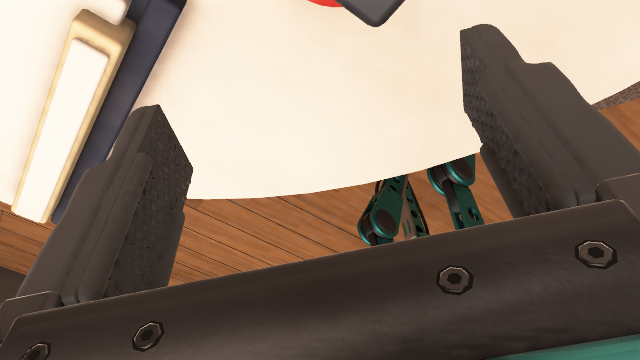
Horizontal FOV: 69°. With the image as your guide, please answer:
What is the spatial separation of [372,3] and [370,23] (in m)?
0.01

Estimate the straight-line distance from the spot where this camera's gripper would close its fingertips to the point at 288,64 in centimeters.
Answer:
23.8

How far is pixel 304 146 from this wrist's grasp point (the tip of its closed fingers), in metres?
0.29

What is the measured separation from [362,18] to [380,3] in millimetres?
14

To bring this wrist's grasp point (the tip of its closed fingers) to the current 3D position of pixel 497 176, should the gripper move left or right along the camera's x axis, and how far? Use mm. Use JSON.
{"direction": "right", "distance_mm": 48}

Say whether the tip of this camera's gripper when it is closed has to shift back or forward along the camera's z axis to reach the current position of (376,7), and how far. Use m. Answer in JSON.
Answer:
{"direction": "forward", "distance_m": 0.107}

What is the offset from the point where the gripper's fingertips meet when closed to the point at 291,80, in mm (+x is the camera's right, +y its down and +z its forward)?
(-22, -59, 237)

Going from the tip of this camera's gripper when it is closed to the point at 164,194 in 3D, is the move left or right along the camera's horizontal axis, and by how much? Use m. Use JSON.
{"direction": "left", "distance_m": 0.044}

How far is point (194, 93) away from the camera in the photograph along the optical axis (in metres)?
0.41

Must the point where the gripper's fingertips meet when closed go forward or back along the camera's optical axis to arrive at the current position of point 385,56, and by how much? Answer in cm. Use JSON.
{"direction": "forward", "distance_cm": 21.4}

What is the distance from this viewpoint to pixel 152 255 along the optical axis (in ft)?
0.40

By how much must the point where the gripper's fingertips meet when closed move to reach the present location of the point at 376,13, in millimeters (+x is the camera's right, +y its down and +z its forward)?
(34, -69, 110)

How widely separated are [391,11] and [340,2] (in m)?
0.03

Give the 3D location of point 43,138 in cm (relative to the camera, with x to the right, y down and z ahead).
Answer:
(-22.7, -3.4, 38.3)

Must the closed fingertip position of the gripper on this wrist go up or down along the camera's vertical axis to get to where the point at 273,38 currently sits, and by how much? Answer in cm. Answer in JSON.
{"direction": "up", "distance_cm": 8.6}

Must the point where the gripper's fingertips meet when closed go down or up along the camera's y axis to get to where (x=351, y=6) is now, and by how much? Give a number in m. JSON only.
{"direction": "up", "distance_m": 0.073}

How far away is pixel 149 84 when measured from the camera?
1.323 feet

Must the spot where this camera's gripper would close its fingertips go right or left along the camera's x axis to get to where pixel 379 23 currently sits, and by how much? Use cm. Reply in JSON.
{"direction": "right", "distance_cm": 3.6}

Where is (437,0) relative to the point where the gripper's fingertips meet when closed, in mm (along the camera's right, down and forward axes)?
(85, -103, 179)

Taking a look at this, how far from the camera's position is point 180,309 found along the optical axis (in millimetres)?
68
